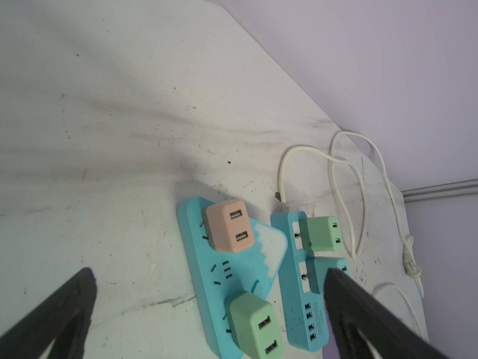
How far ahead of the fingertips, along the approach axis, is the green plug at 251,317? 0.050 m more.
Left or right: where is the green plug at 251,317 relative to the jaws? Should be right.
